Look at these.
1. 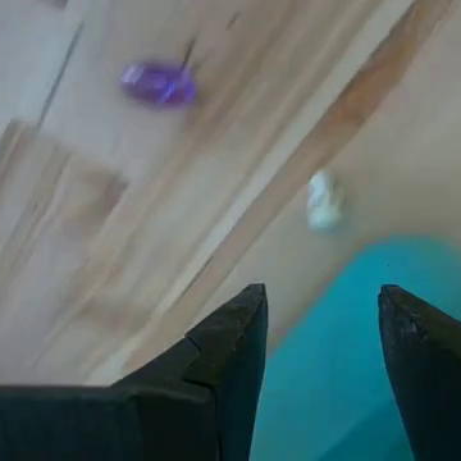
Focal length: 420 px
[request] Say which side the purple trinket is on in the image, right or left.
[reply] Left.
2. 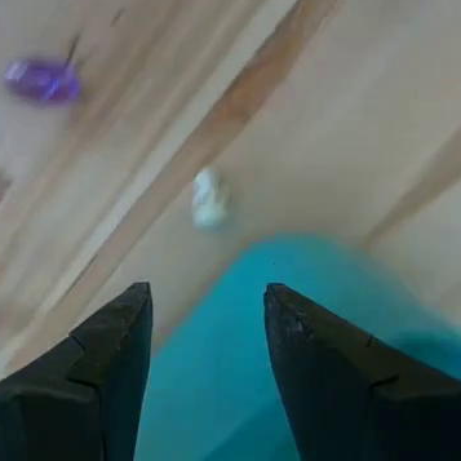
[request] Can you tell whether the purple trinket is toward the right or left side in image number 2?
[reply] Left.
